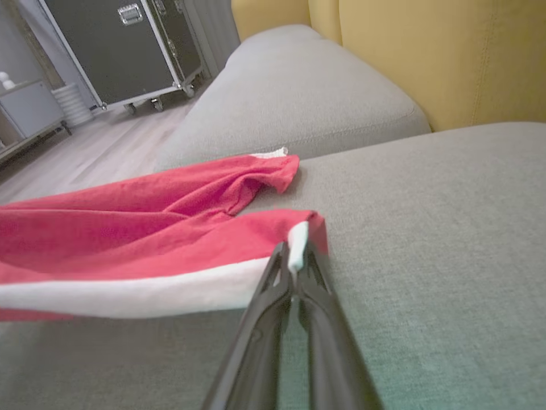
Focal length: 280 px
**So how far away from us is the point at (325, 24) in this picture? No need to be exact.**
Depth: 152 cm.

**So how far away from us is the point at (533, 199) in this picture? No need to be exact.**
Depth: 21 cm.

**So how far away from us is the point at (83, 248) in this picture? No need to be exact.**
Depth: 22 cm.

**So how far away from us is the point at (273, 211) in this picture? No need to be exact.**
Depth: 20 cm.

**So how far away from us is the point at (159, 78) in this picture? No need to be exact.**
Depth: 236 cm.

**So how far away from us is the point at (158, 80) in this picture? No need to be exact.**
Depth: 237 cm.

